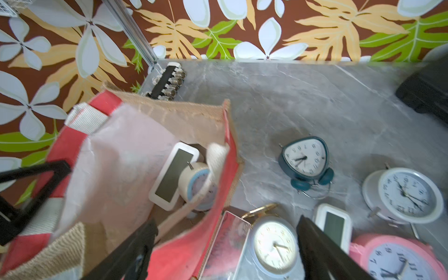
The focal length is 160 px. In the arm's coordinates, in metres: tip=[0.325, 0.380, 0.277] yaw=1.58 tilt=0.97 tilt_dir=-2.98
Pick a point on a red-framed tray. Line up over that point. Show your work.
Red-framed tray: at (227, 244)
Spot straight below the gripper: (250, 229)
Offset right in the image ~ -0.051 m
Offset up in the image ~ -0.026 m
Image right, in the arm's axes = (cos(yaw), sin(yaw)) = (cos(1.58), sin(1.58)) = (-0.009, 1.000)
Image up, in the arm's axes = (-sin(yaw), cos(yaw)) = (-1.000, -0.009)
Move = offset right * image right + offset up * image up = -0.051 * (-0.009, 1.000) + (-0.026) * (-1.000, -0.009) = (0.026, -0.051) m
Goal = tip + move = (0.325, 0.380) + (0.026, -0.051) = (0.351, 0.329) m
Distance to move = sqrt(0.026**2 + (-0.051)**2) = 0.057 m
Already lined up (within 0.02 m)? 0.057 >= 0.02, so no
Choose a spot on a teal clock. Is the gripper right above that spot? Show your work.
Teal clock: at (305, 160)
Spot straight below the gripper: (250, 229)
Offset right in the image ~ 0.117 m
Offset up in the image ~ 0.115 m
Image right, in the arm's axes = (cos(yaw), sin(yaw)) = (cos(1.58), sin(1.58)) = (-0.009, 1.000)
Image up, in the arm's axes = (-sin(yaw), cos(yaw)) = (-1.000, -0.009)
Move = offset right * image right + offset up * image up = 0.117 * (-0.009, 1.000) + 0.115 * (-1.000, -0.009) = (-0.116, 0.116) m
Goal = tip + move = (0.325, 0.380) + (-0.116, 0.116) = (0.209, 0.496) m
Distance to move = sqrt((-0.116)**2 + 0.116**2) = 0.164 m
Lined up (within 0.02 m)? 0.164 >= 0.02, so no
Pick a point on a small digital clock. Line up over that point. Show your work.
Small digital clock: at (336, 223)
Spot straight below the gripper: (250, 229)
Offset right in the image ~ 0.147 m
Offset up in the image ~ 0.011 m
Image right, in the arm's axes = (cos(yaw), sin(yaw)) = (cos(1.58), sin(1.58)) = (-0.009, 1.000)
Image up, in the arm's axes = (-sin(yaw), cos(yaw)) = (-1.000, -0.009)
Move = offset right * image right + offset up * image up = 0.147 * (-0.009, 1.000) + 0.011 * (-1.000, -0.009) = (-0.012, 0.147) m
Goal = tip + move = (0.325, 0.380) + (-0.012, 0.147) = (0.313, 0.527) m
Distance to move = sqrt((-0.012)**2 + 0.147**2) = 0.147 m
Already lined up (within 0.02 m)? 0.147 >= 0.02, so no
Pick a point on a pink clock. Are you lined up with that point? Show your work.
Pink clock: at (397, 261)
Spot straight below the gripper: (250, 229)
Offset right in the image ~ 0.220 m
Offset up in the image ~ -0.039 m
Image right, in the arm's axes = (cos(yaw), sin(yaw)) = (cos(1.58), sin(1.58)) = (-0.009, 1.000)
Image up, in the arm's axes = (-sin(yaw), cos(yaw)) = (-1.000, -0.009)
Move = offset right * image right + offset up * image up = 0.220 * (-0.009, 1.000) + (-0.039) * (-1.000, -0.009) = (0.037, 0.220) m
Goal = tip + move = (0.325, 0.380) + (0.037, 0.220) = (0.362, 0.600) m
Distance to move = sqrt(0.037**2 + 0.220**2) = 0.223 m
Lined up (within 0.02 m)? 0.223 >= 0.02, so no
